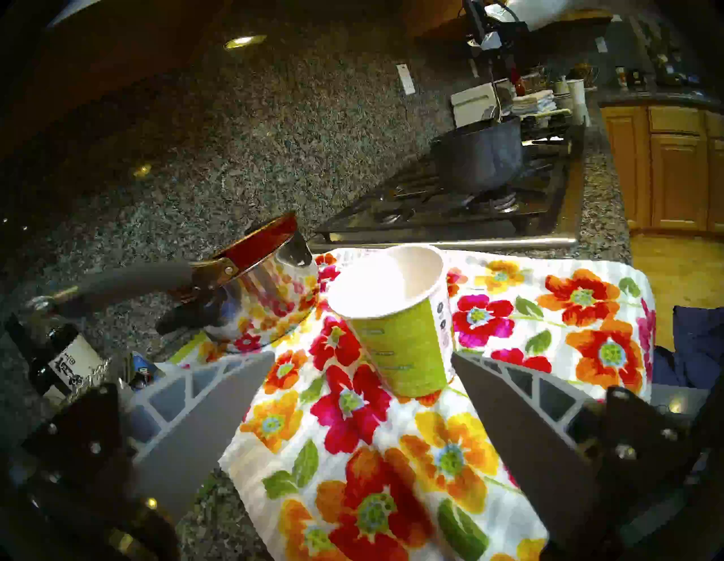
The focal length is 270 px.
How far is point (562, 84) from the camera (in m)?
1.330
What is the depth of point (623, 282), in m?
0.208
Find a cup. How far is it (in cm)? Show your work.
Location: (390, 295)
Endpoints: (383, 250), (399, 395)
Size in pixels = sqrt((399 - 383)**2 + (395 - 250)**2) = 146 px
Physical size ~ 11.4 cm
Depth = focal length * physical size / size in pixels = 270 * 11.4 / 146 = 21.1 cm
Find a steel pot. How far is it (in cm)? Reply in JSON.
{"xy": [255, 291], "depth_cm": 31.2}
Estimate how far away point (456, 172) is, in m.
0.429
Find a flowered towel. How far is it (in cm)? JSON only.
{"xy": [343, 468], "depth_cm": 17.9}
